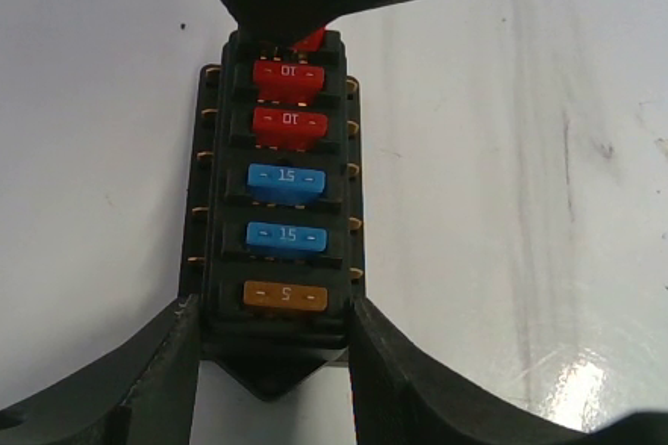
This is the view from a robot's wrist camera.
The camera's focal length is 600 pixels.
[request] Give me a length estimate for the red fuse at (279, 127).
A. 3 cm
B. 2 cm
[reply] B. 2 cm
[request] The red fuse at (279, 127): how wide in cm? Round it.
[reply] 1 cm
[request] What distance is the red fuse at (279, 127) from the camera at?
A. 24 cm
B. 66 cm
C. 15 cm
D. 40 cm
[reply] C. 15 cm
